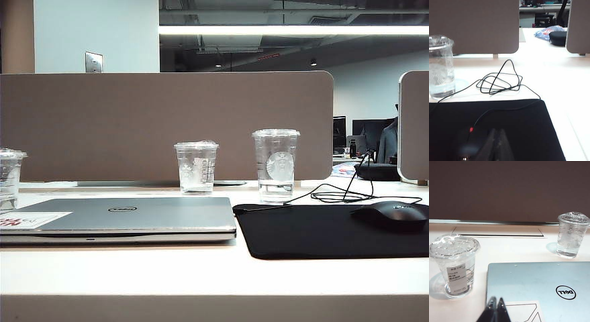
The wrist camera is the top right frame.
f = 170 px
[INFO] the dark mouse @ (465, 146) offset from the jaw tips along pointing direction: 0.10 meters
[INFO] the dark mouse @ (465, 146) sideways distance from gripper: left 0.07 meters
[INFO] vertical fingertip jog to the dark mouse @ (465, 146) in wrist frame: down 0.16 meters
